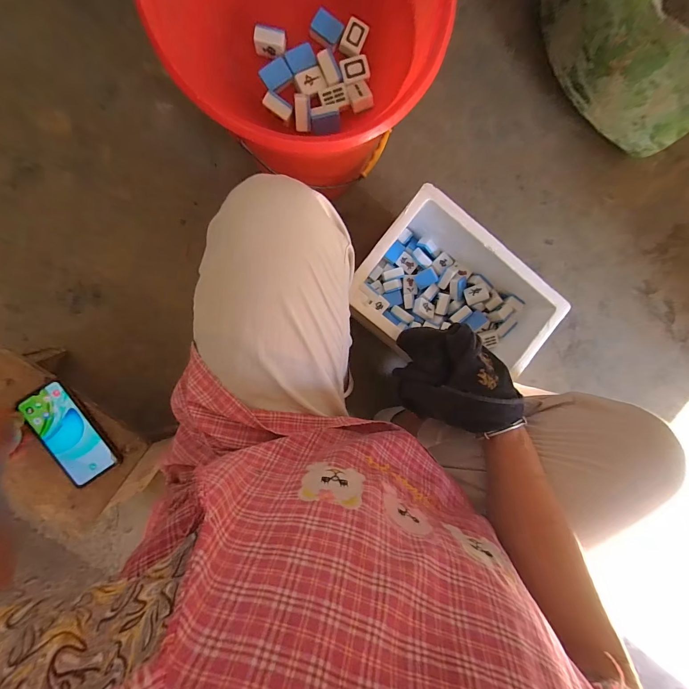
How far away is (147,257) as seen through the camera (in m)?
0.720

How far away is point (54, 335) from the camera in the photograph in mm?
688

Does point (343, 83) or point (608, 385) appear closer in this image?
point (343, 83)

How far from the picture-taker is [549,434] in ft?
1.719

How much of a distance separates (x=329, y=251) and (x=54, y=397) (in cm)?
49.1

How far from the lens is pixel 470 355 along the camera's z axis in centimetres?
40.0

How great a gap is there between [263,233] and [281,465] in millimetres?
211

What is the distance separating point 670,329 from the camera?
814 millimetres

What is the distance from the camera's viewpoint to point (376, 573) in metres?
0.204

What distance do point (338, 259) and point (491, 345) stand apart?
0.409m

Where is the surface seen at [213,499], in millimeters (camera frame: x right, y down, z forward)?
(-83, 98, 216)

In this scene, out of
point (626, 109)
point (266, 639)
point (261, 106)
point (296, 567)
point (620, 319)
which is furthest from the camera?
point (620, 319)

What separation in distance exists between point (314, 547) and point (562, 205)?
0.862 metres

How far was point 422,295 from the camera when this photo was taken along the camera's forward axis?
67.1 cm

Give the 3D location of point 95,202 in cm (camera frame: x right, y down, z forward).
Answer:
(-53.3, -30.4, 73.1)

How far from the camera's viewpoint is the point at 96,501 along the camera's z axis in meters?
0.545

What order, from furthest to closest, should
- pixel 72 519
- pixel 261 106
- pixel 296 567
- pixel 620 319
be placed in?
1. pixel 620 319
2. pixel 72 519
3. pixel 261 106
4. pixel 296 567

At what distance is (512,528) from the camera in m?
0.374

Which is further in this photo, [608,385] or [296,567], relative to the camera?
[608,385]

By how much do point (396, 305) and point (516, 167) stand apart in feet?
1.394

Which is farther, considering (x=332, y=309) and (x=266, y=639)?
(x=332, y=309)

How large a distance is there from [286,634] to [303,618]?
0.010m

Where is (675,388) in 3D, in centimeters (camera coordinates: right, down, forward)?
(80.7, 10.8, 83.1)
